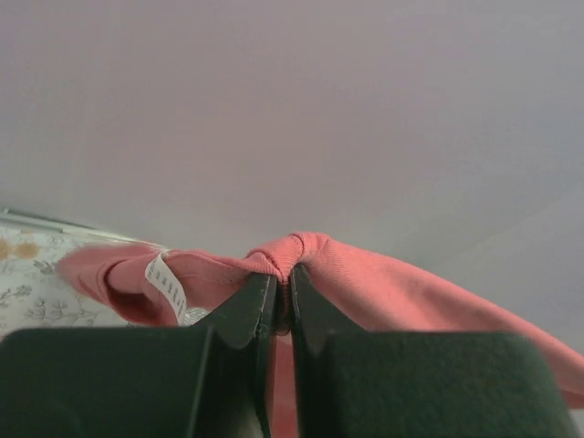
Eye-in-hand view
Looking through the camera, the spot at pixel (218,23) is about 37.1 centimetres away.
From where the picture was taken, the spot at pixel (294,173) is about 57.4 centimetres away.
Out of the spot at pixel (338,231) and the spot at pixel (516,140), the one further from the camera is the spot at pixel (338,231).
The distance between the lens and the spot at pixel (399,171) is 60.0 centimetres.
